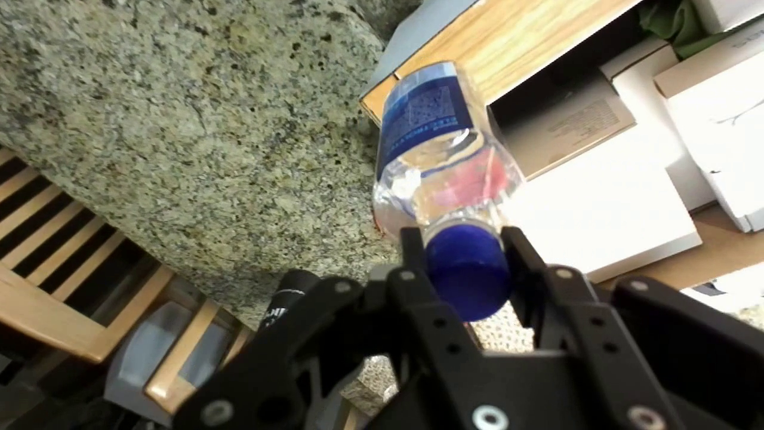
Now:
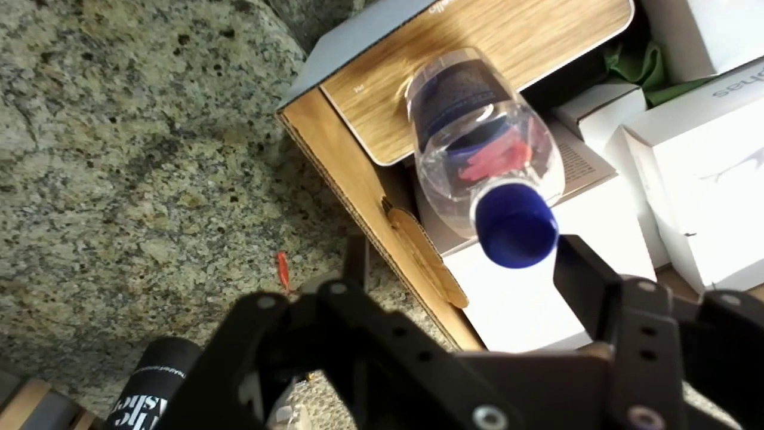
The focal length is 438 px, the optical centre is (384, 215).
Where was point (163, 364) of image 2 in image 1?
[294, 288]
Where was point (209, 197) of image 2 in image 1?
[320, 162]
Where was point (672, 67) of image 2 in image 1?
[702, 21]
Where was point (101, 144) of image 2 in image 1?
[245, 127]
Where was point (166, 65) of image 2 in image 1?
[285, 67]
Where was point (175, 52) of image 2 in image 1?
[291, 56]
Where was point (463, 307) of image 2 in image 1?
hidden
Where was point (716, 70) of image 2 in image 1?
[724, 27]
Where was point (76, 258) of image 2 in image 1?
[233, 211]
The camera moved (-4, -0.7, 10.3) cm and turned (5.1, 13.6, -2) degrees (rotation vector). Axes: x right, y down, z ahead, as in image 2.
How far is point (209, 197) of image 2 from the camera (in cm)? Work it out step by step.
Match in image 1: (320, 162)
Lens distortion: small
With the camera's turn undone = (320, 162) rotated by (-5.1, -13.6, 2) degrees = (210, 195)
Disparity in y = 195 − 197 = -2 px, too small to triangulate
Depth by eye ≈ 40.9 cm
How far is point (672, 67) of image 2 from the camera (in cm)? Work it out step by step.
Match in image 1: (702, 21)
Lens distortion: small
With the camera's turn undone = (702, 21) rotated by (-5.1, -13.6, 2) degrees = (562, 94)
Disparity in x = 562 − 672 = -110 px
Pixels from centre = 562 − 384 = 178 px
Depth = (focal length × move right − pixels from centre × move ahead) ÷ disparity = (438 × (-4) − 178 × 10.3) ÷ (-110) = (-1752 − 1833.4) ÷ (-110) = -3585.4 ÷ (-110) = 32.6 cm
